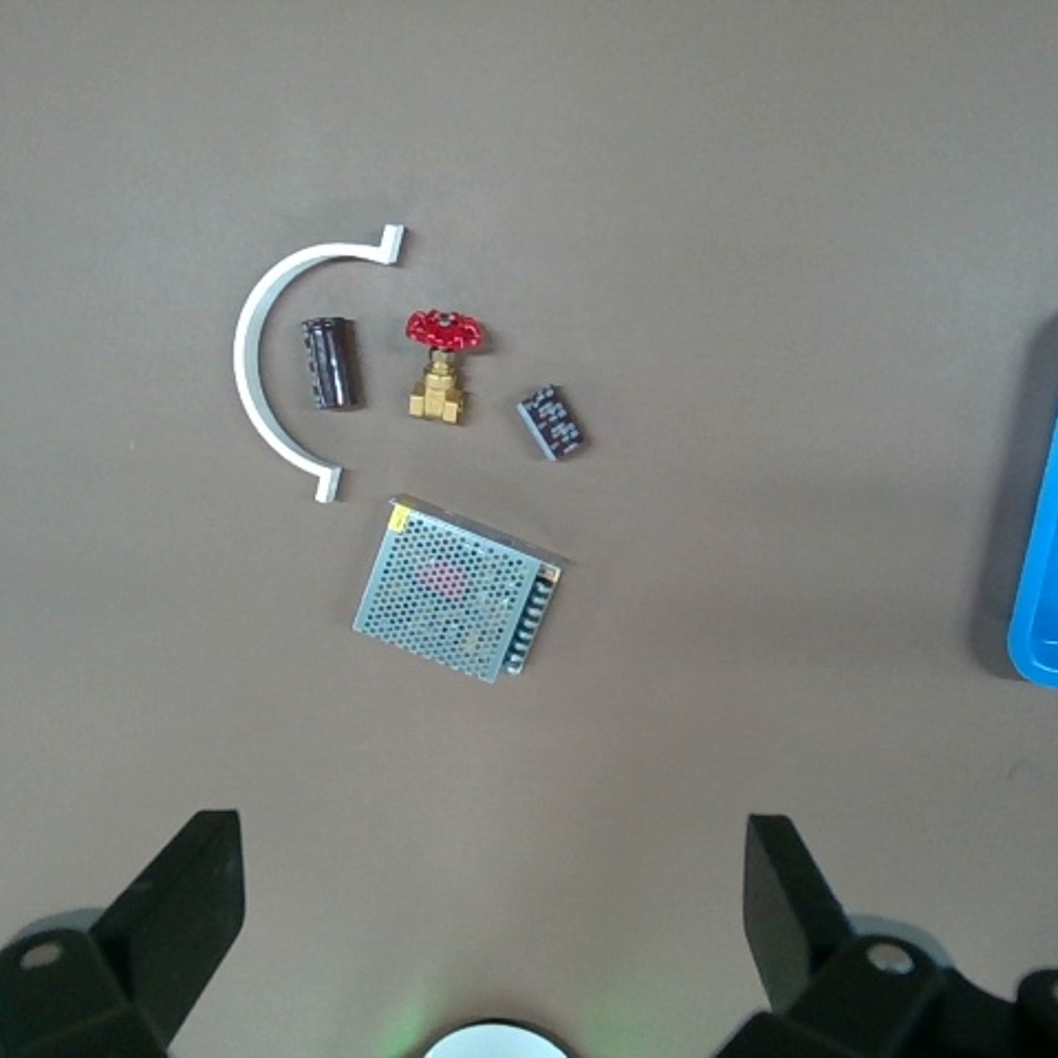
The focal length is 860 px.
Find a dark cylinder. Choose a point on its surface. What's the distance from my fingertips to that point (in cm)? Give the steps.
Where the fingertips would meet: at (493, 861), depth ≈ 16.4 cm
Dark cylinder: at (327, 336), depth ≈ 58.6 cm
Forward = object depth − fingertip depth = 58.6 − 16.4 = 42.2 cm
Right of the fingertips ≈ -14.0 cm
Down from the fingertips ≈ -20.1 cm
Distance = √(forward² + right² + down²) = √(42.2² + (-14.0)² + (-20.1)²) = 48.8 cm
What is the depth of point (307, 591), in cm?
65.1
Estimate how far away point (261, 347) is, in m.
0.616
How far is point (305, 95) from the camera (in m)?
0.580
